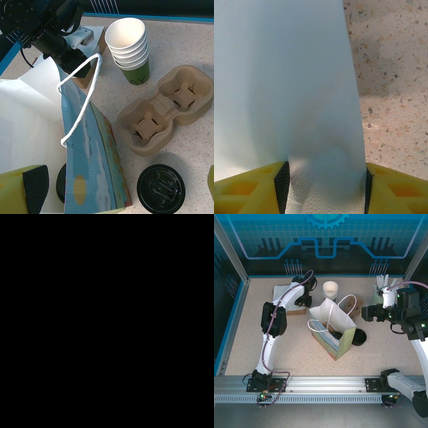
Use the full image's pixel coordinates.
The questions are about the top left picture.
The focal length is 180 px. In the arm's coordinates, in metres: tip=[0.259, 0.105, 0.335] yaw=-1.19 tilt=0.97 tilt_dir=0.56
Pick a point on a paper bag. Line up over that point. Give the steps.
Paper bag: at (87, 165)
Spot straight below the gripper: (163, 192)
Offset right in the picture: about -0.077 m
Offset up in the picture: about 0.026 m
Picture right, in the arm's axes = (cos(yaw), sin(yaw)) = (cos(-1.19), sin(-1.19)) = (0.372, -0.928)
Picture up, in the arm's axes = (-sin(yaw), cos(yaw)) = (0.928, 0.372)
Move = offset right * picture right + offset up * picture up = -0.077 * (0.372, -0.928) + 0.026 * (0.928, 0.372) = (-0.005, 0.081) m
Target = tip + move = (0.259, 0.105) + (-0.005, 0.081) = (0.254, 0.186) m
Distance to move = sqrt((-0.005)^2 + 0.081^2) = 0.081 m
Lined up already (within 0.02 m)? 0.081 >= 0.02, so no
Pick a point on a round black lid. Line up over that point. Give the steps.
Round black lid: at (61, 183)
Spot straight below the gripper: (163, 192)
Offset right in the picture: about -0.171 m
Offset up in the picture: about 0.014 m
Picture right, in the arm's axes = (cos(yaw), sin(yaw)) = (cos(-1.19), sin(-1.19)) = (0.372, -0.928)
Picture up, in the arm's axes = (-sin(yaw), cos(yaw)) = (0.928, 0.372)
Move = offset right * picture right + offset up * picture up = -0.171 * (0.372, -0.928) + 0.014 * (0.928, 0.372) = (-0.051, 0.164) m
Target = tip + move = (0.259, 0.105) + (-0.051, 0.164) = (0.208, 0.269) m
Distance to move = sqrt((-0.051)^2 + 0.164^2) = 0.172 m
Lined up already (within 0.02 m)? 0.172 >= 0.02, so no
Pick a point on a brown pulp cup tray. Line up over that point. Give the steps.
Brown pulp cup tray: at (168, 108)
Spot straight below the gripper: (163, 192)
Offset right in the picture: about 0.029 m
Offset up in the picture: about 0.150 m
Picture right, in the arm's axes = (cos(yaw), sin(yaw)) = (cos(-1.19), sin(-1.19)) = (0.372, -0.928)
Picture up, in the arm's axes = (-sin(yaw), cos(yaw)) = (0.928, 0.372)
Move = offset right * picture right + offset up * picture up = 0.029 * (0.372, -0.928) + 0.150 * (0.928, 0.372) = (0.150, 0.029) m
Target = tip + move = (0.259, 0.105) + (0.150, 0.029) = (0.409, 0.134) m
Distance to move = sqrt(0.150^2 + 0.029^2) = 0.153 m
Lined up already (within 0.02 m)? 0.153 >= 0.02, so no
